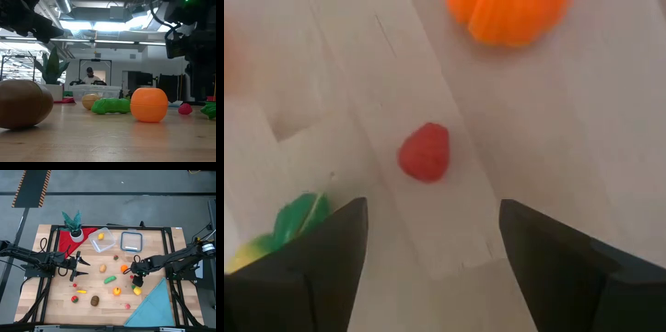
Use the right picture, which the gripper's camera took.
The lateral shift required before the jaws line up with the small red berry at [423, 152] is 0.005 metres left.
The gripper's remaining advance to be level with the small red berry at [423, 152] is 0.031 metres.
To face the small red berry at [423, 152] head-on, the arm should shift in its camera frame up.
